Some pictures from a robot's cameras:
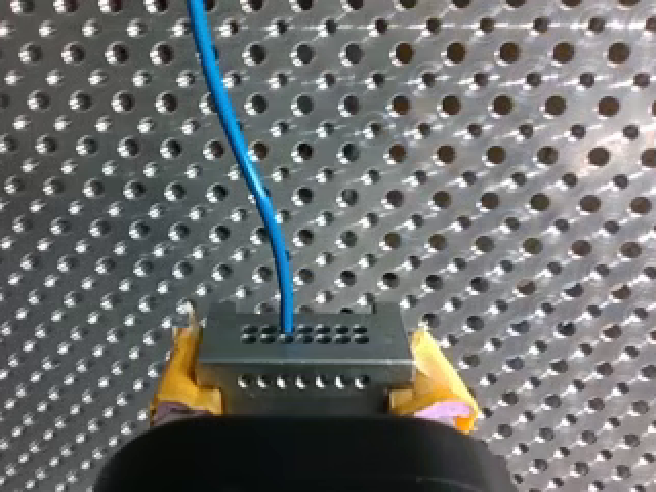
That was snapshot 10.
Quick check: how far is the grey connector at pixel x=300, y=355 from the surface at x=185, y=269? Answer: Straight line: 0.188 meters.
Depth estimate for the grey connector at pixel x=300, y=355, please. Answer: 0.126 meters, roughly.
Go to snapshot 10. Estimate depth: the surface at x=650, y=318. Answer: Maybe 0.283 meters.
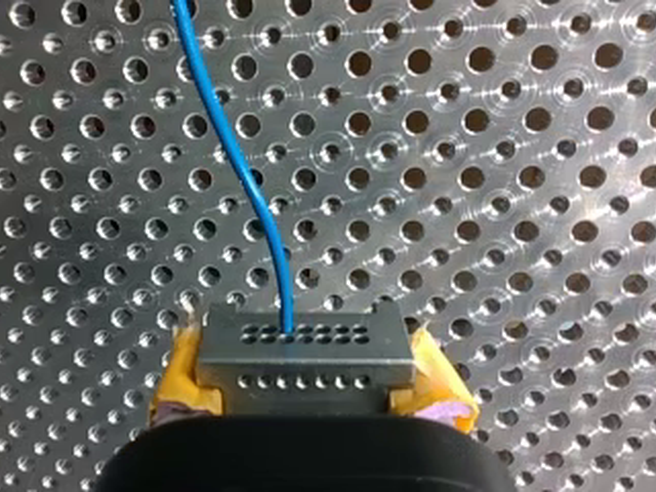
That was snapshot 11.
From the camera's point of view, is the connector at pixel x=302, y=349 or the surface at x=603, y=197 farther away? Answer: Probably the surface at x=603, y=197.
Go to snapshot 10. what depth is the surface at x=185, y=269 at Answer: 0.303 meters or so.
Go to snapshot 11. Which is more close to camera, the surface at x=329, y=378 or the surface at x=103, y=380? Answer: Should be the surface at x=329, y=378.
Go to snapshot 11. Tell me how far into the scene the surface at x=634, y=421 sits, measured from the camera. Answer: Depth: 0.253 meters.
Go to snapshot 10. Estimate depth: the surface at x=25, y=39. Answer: It's about 0.265 meters away.
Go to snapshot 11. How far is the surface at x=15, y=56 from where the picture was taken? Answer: Approximately 0.225 meters.
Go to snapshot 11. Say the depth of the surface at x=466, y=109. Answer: I'd estimate 0.217 meters.
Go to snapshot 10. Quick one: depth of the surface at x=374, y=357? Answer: It's 0.126 meters away.
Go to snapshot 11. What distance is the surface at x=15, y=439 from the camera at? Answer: Around 0.286 meters.
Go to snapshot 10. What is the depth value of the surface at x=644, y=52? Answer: The surface at x=644, y=52 sits about 0.242 meters away.
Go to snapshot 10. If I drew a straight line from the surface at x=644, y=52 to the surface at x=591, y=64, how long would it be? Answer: I'd say 0.019 meters.
